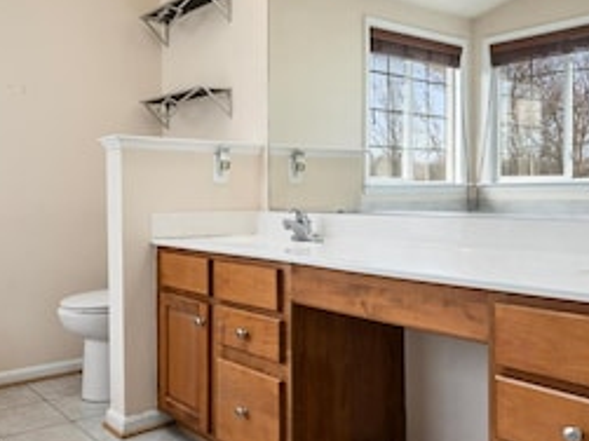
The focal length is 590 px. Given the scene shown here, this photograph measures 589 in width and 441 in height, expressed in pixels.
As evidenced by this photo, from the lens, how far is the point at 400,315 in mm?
1570

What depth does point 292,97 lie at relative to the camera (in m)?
2.55

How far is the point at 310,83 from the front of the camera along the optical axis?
8.15ft

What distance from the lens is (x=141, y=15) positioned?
322cm

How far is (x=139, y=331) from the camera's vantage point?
94.1 inches

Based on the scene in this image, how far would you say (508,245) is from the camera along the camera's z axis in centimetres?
189

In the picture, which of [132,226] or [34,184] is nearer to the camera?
[132,226]

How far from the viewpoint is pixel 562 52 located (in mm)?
1777

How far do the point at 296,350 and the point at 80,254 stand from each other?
5.50 feet

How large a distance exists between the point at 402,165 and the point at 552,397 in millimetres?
1081

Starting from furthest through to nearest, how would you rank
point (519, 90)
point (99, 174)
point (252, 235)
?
point (99, 174), point (252, 235), point (519, 90)

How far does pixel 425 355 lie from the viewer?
2184mm

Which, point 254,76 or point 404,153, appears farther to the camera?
point 254,76

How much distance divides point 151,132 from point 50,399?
1.52 metres

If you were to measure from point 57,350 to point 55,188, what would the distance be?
85 centimetres

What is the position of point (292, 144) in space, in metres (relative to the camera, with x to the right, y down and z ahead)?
(-0.03, -0.34, 2.54)

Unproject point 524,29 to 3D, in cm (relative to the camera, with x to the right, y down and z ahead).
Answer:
(67, -58, 183)

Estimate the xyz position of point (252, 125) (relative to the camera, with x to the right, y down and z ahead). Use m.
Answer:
(-0.21, -0.45, 2.70)

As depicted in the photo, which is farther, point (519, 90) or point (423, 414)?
point (423, 414)

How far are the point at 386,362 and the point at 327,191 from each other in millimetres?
696

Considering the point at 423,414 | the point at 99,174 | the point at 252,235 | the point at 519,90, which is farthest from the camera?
the point at 99,174

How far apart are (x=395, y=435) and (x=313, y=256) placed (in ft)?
2.67

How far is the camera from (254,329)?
77.6 inches
